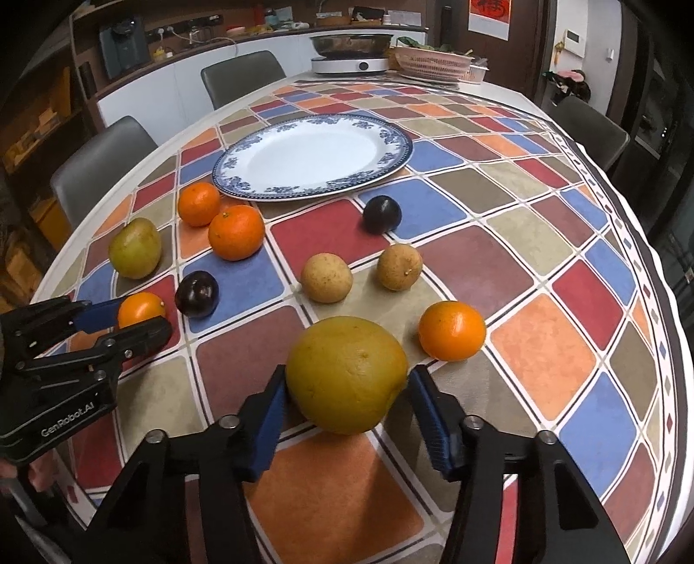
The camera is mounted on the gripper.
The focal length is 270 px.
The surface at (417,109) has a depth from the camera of 36.1 cm.
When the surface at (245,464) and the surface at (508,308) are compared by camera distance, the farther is the surface at (508,308).
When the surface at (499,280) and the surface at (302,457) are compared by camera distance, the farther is the surface at (499,280).
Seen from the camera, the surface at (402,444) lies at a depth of 10.9 cm.
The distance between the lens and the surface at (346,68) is 54.9 cm.
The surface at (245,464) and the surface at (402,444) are 7.5 cm apart.
